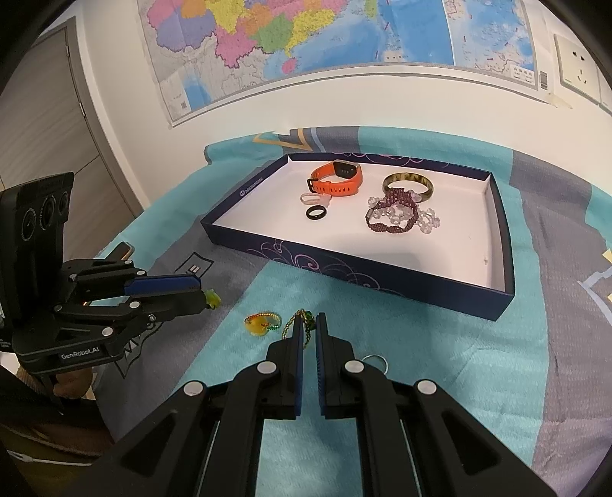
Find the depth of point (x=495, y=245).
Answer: Close to 15.8 cm.
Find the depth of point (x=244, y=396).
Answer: Close to 6.3 cm.
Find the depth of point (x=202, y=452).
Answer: Close to 5.0 cm.
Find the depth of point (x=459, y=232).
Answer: Close to 18.8 cm.
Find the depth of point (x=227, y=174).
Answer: Close to 42.9 cm.
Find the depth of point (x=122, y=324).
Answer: Close to 10.1 cm.
